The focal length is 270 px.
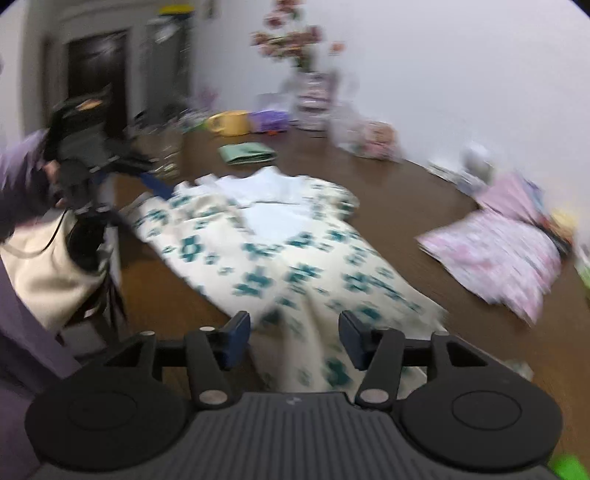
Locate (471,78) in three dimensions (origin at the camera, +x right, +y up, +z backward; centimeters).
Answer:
(46.9, 46.2, -51.6)

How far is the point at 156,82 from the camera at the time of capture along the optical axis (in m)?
2.339

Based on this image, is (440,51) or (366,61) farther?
(366,61)

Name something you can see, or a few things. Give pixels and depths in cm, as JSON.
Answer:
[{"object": "yellow mug", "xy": [231, 123], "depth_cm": 84.2}, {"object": "vase", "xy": [312, 107], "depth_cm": 97.8}, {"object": "green folded cloth", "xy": [247, 153], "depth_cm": 60.9}, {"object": "pink folded garment", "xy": [494, 254], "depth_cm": 30.0}]

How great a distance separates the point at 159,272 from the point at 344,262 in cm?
20.4

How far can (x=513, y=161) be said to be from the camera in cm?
50.5

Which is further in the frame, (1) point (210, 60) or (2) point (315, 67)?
(1) point (210, 60)

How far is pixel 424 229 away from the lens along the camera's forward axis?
0.406 meters

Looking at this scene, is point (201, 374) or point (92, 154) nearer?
point (201, 374)

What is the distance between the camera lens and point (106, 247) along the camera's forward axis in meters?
0.703

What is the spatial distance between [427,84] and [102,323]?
3.911 feet

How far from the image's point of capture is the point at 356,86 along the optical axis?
87.7cm

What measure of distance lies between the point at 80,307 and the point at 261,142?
70.6cm

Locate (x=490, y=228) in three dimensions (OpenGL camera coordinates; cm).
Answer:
(29.5, 3.4, -34.2)

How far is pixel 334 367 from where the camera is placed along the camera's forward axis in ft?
0.620

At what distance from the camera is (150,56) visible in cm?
212.3

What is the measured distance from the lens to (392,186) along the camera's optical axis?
0.555 metres

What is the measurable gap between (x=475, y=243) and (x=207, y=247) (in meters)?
0.347
